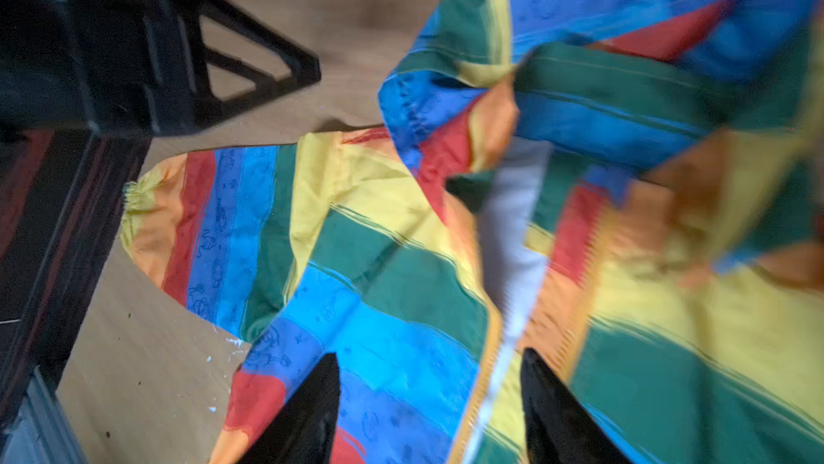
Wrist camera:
The approach depth from the fingertips to the zipper located at (484, 375) is about 0.071 m.
Lining the jaws up with the zipper located at (484, 375) requires a translation of 0.045 m to the right and 0.106 m down.
